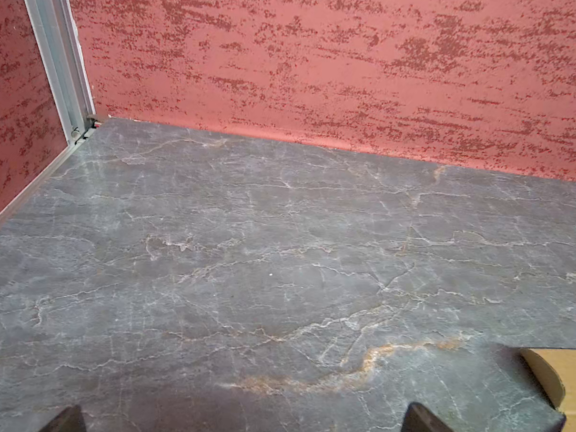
please estimate depth for the point at <336, 159> 412 mm
What's the straight distance from the point at <277, 249> over to the point at <339, 178>? 138 mm
What's the distance from my viewpoint to the point at <266, 289>? 247 mm
Between the point at <36, 284> and the point at <433, 23>, which is nearer the lens? The point at <36, 284>
What's the 3D distance the point at <433, 23> to the point at <200, 291>? 355 mm
how much farther is the point at <339, 178> compared to the point at <200, 291> 148 mm
How far is the point at <277, 249> from me, looking through this camera? 281 mm
